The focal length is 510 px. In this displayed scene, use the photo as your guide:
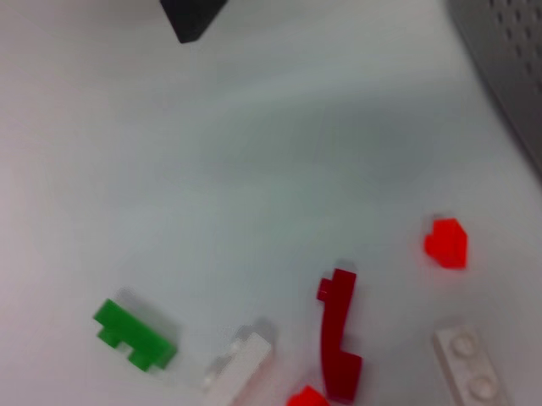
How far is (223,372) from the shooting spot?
0.192 meters

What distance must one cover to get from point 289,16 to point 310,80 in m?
0.048

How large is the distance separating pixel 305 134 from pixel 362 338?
10.1 cm

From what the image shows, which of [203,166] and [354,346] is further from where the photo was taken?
[203,166]

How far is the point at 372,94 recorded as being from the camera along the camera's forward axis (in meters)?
0.261

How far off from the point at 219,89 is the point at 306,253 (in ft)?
0.333

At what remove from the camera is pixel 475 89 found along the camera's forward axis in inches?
10.20

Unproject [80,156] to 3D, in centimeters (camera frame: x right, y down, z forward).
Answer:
(-9.3, -2.4, 24.8)

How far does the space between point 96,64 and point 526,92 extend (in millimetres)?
211

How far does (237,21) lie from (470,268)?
179 mm

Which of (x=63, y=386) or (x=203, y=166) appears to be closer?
(x=63, y=386)

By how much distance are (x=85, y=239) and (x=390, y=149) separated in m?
0.146

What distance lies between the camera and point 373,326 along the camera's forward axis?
0.677 ft

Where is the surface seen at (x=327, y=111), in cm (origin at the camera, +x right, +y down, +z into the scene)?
(2.6, -4.8, 25.7)

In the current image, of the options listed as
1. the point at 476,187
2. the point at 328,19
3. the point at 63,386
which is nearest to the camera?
the point at 63,386

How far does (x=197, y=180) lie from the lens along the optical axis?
9.44 inches

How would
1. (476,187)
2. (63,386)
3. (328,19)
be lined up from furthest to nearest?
(328,19) → (476,187) → (63,386)

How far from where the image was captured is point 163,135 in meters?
0.252

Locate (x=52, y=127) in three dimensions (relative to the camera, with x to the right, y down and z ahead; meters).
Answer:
(-0.110, -0.039, 0.256)

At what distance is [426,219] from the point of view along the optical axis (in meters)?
0.227

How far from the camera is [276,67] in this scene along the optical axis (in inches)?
10.67

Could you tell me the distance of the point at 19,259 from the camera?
0.734 ft
